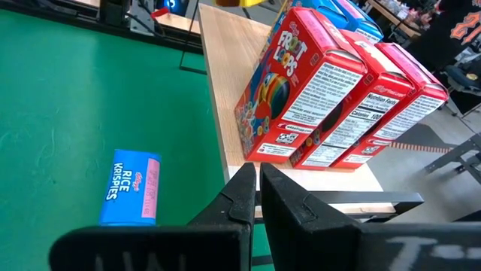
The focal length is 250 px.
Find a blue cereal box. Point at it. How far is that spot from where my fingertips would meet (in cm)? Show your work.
Where the fingertips would meet: at (261, 177), depth ≈ 10.9 cm
Blue cereal box: at (129, 207), depth ≈ 18.8 cm
Ahead = object depth − fingertip depth = 18.8 − 10.9 = 7.9 cm
Right of the fingertips ≈ -9.4 cm
Down from the fingertips ≈ 3.7 cm
Distance = √(ahead² + right² + down²) = √(7.9² + (-9.4)² + 3.7²) = 12.8 cm
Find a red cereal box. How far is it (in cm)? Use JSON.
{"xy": [425, 98], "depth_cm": 20.5}
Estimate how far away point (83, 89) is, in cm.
39.8
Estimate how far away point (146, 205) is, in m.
0.19
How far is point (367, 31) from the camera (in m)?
0.27
